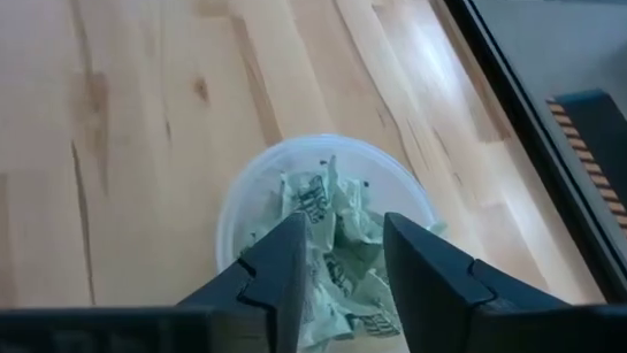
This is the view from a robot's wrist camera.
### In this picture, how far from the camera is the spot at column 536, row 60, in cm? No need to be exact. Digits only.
191

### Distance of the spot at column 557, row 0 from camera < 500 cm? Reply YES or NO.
YES

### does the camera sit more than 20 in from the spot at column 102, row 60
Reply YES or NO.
NO

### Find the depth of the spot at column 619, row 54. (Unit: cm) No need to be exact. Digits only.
217

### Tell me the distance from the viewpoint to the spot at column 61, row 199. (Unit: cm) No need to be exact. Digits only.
21

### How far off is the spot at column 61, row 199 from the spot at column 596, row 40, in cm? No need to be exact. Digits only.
278

